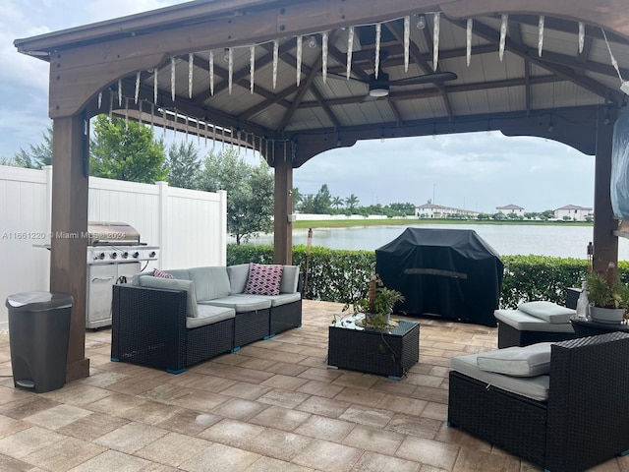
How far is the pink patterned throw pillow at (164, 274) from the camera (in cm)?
447.5
